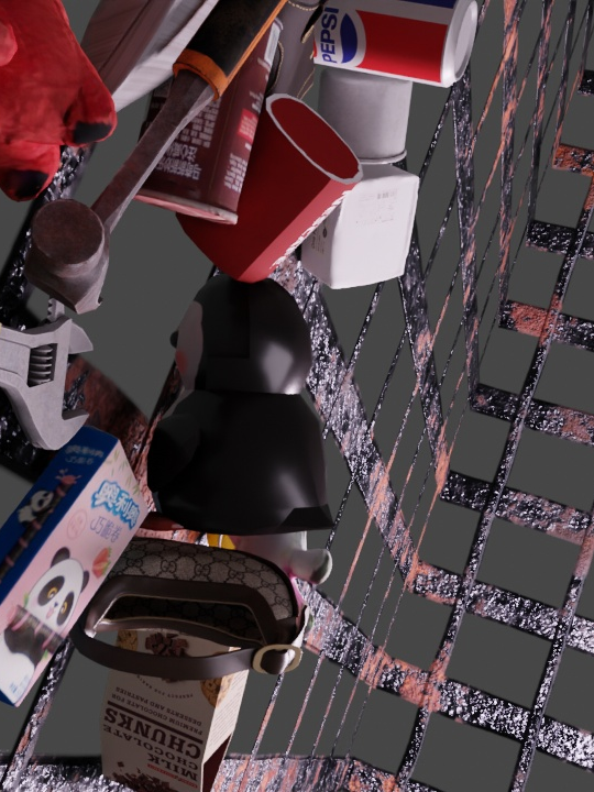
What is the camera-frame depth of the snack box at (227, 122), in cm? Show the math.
Opposite edges: (276, 20), (228, 224)
True size parallel to the image plane: about 12.6 cm
Size in pixels = sqrt((276 - 228)^2 + (224 - 20)^2) = 210 px
Focal length: about 1010 px
Distance from the camera = focal length * true size / size in pixels = 1010 * 12.6 / 210 = 60.6 cm
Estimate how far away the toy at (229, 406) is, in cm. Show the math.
Opposite edges: (234, 279), (234, 537)
True size parallel to the image plane: about 18.3 cm
Size in pixels = 537 - 279 = 258 px
Distance from the camera = focal length * true size / size in pixels = 1010 * 18.3 / 258 = 71.6 cm
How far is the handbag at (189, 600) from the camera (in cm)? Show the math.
Opposite edges: (75, 624), (301, 660)
True size parallel to the image plane: about 15.7 cm
Size in pixels = sqrt((301 - 75)^2 + (660 - 624)^2) = 229 px
Distance from the camera = focal length * true size / size in pixels = 1010 * 15.7 / 229 = 69.2 cm
